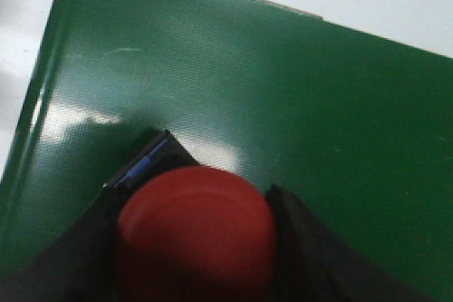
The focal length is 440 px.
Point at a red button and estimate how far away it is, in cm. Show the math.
Pixel: (195, 255)
Edge pixels: (116, 250), (273, 257)
Size in pixels = √((273 − 116)² + (257 − 250)²) = 157 px
True size ≈ 3.8 cm
Distance from the camera = focal length × true size ÷ size in pixels = 440 × 3.8 ÷ 157 = 10.6 cm
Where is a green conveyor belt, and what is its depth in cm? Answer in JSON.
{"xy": [313, 111], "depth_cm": 18.8}
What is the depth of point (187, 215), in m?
0.105
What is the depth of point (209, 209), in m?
0.106
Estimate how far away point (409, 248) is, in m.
0.191
